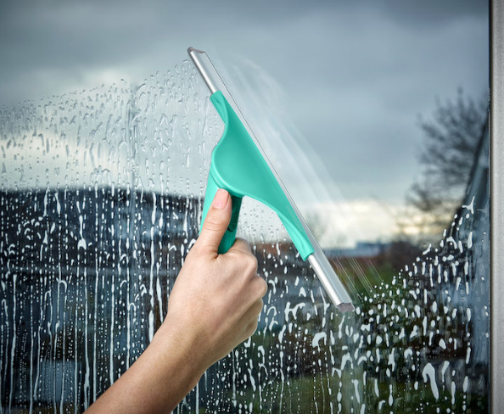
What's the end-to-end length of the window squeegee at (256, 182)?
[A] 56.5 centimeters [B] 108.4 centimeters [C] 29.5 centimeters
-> C
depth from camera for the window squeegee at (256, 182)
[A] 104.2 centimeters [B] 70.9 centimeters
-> B
